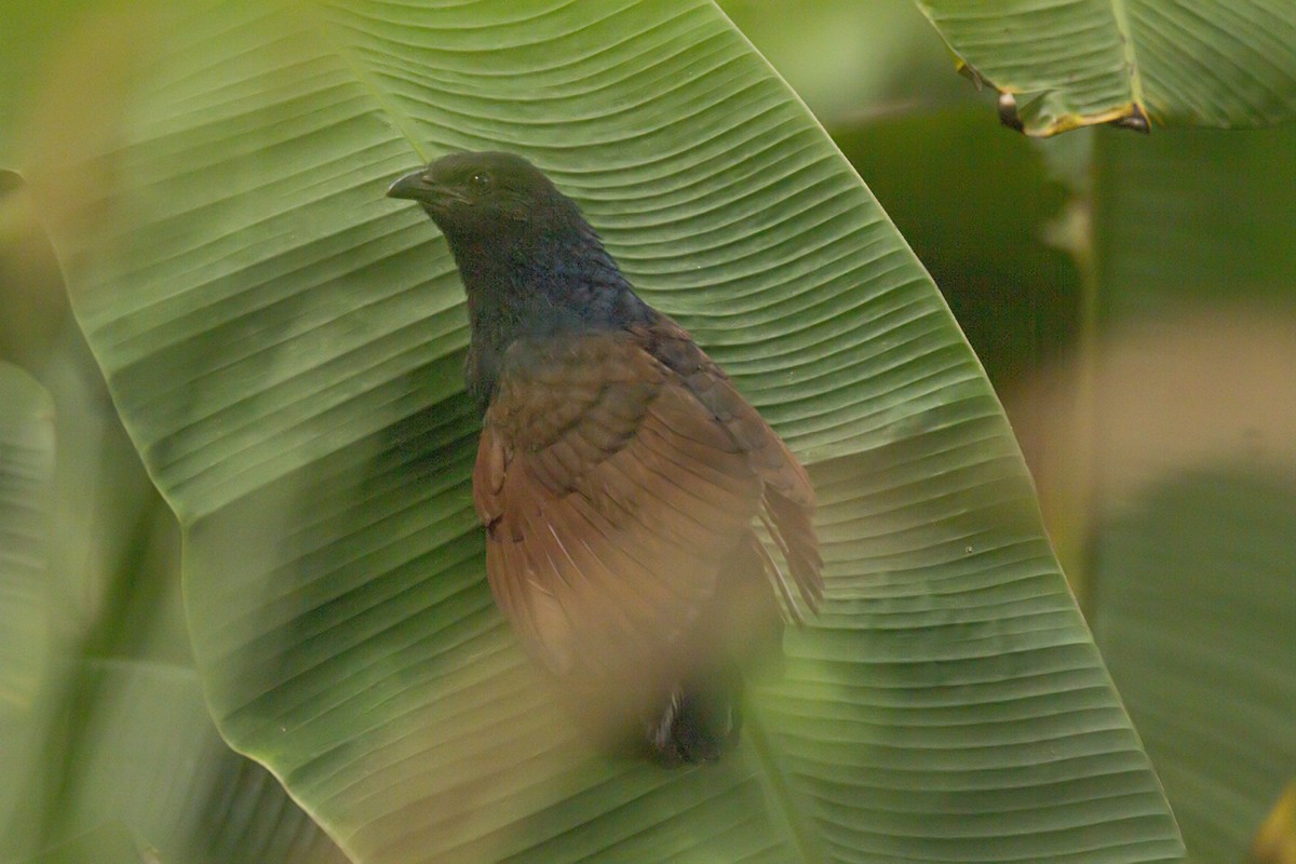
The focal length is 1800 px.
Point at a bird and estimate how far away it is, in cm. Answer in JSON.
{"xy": [615, 473], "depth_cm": 63.6}
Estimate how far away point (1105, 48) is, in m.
0.673
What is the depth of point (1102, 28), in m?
0.680
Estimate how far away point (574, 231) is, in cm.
72.1
